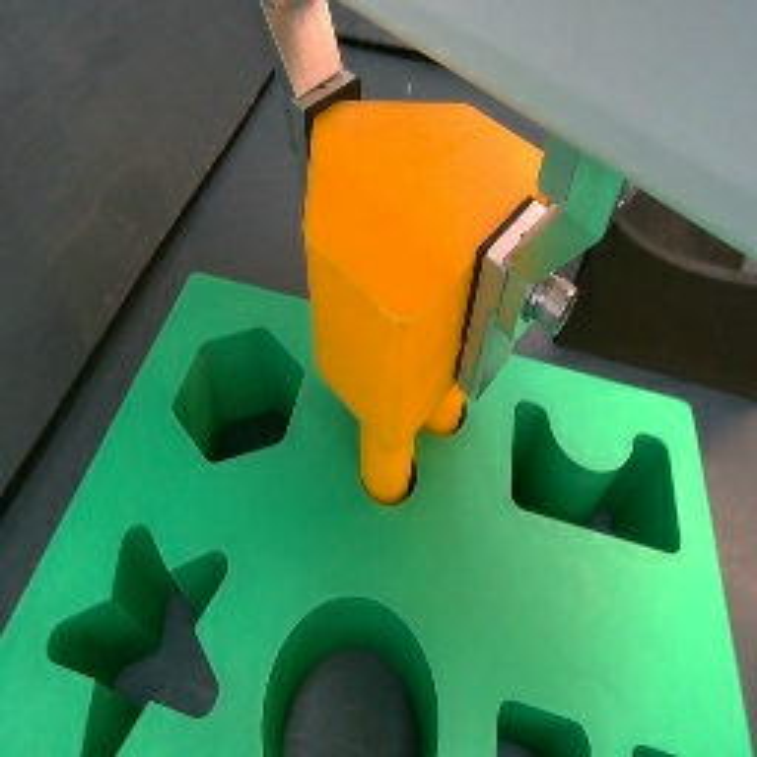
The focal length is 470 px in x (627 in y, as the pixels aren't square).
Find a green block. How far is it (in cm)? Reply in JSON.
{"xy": [498, 592], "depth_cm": 15.6}
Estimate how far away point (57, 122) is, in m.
0.27
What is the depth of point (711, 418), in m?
0.25
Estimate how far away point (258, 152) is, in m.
0.36
